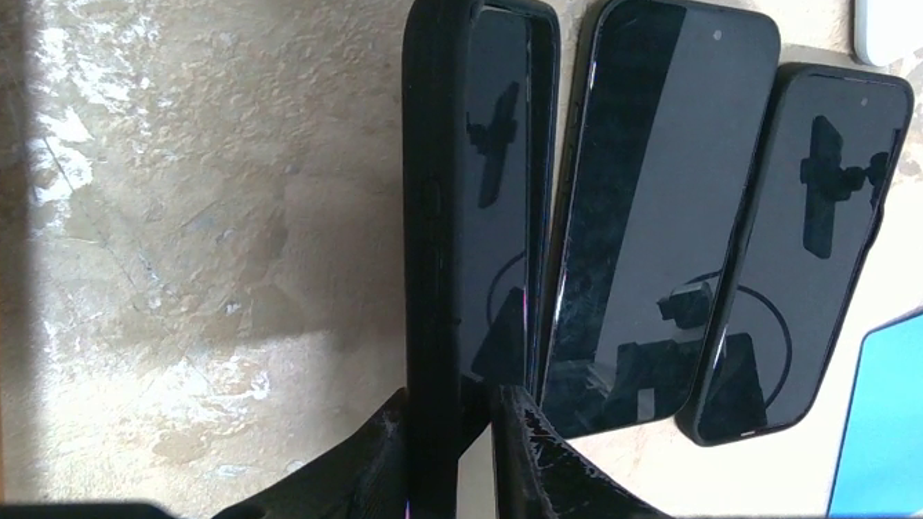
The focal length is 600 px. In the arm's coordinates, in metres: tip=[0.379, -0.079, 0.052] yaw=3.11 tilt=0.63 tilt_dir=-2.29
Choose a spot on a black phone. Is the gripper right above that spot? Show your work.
Black phone: pixel (480, 51)
Where the gripper would land: (464, 399)
Error right in the picture ≈ 0.005 m
Error up in the picture ≈ 0.081 m
Picture right, in the arm's axes = (cos(yaw), sin(yaw)) = (cos(3.11), sin(3.11)) = (-1.000, 0.032)
Picture up, in the arm's axes = (-sin(yaw), cos(yaw)) = (-0.032, -1.000)
Move = error right * picture right + error up * picture up = 0.005 * (-1.000, 0.032) + 0.081 * (-0.032, -1.000) = (-0.008, -0.081) m
Goal = tip + move = (0.379, -0.079) + (-0.008, -0.081) = (0.371, -0.160) m
Length of the move = sqrt((-0.008)^2 + (-0.081)^2) = 0.081 m
Lined up (within 0.02 m)? 0.081 >= 0.02, so no
